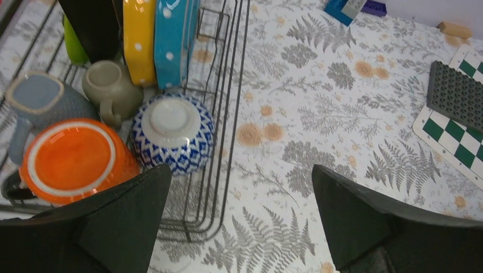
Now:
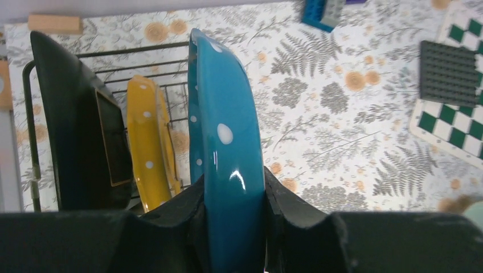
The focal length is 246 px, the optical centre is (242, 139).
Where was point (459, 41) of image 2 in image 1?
[470, 75]
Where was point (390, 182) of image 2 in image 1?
[386, 171]
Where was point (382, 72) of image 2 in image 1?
[392, 72]
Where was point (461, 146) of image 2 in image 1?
[469, 166]
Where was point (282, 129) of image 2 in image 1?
[282, 80]
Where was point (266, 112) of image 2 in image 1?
[272, 61]
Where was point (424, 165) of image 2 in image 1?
[425, 169]
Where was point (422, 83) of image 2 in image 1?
[430, 94]
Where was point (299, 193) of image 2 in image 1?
[283, 143]
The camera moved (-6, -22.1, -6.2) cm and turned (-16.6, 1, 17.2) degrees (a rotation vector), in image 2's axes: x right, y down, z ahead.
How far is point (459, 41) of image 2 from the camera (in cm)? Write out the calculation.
Match in image 1: (470, 75)
Lens distortion: small
Without the rotation = (470, 75) rotated by (16.6, -1, -17.2) degrees = (457, -87)
Disparity in y = -87 - 41 = -128 px
Pixels from centre = -87 - 139 = -226 px
Depth = (focal length · move down - pixels from centre · move ahead) / disparity = (246 · (-22.1) - (-226) · (-6.2)) / (-128) = (-5436.6 - 1401.2) / (-128) = -6837.8 / (-128) = 53.4 cm
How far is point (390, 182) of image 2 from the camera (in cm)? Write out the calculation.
Match in image 1: (386, 171)
Lens distortion: small
Without the rotation = (386, 171) rotated by (16.6, -1, -17.2) degrees = (377, 56)
Disparity in y = 56 - 182 = -126 px
Pixels from centre = 56 - 139 = -83 px
Depth = (focal length · move down - pixels from centre · move ahead) / disparity = (246 · (-22.1) - (-83) · (-6.2)) / (-126) = (-5436.6 - 514.6) / (-126) = -5951.2 / (-126) = 47.2 cm
